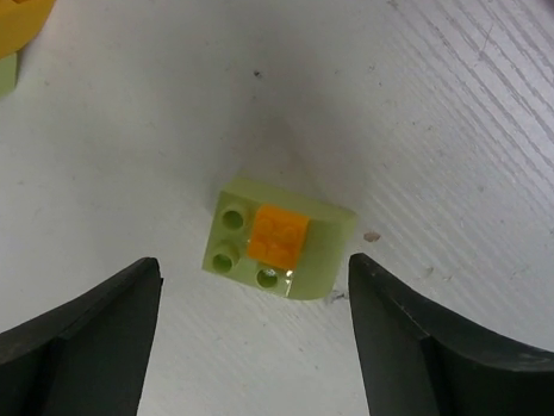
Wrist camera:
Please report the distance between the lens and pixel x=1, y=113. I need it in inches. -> Roughly 7.2in.
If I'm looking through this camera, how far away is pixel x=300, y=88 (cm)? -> Close to 16.0cm.
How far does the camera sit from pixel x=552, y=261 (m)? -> Roughly 0.163m.
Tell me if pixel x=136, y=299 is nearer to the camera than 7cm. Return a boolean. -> False
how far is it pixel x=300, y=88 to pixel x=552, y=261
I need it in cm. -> It comes to 10.5cm.
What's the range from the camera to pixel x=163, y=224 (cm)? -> 18.5cm, roughly.
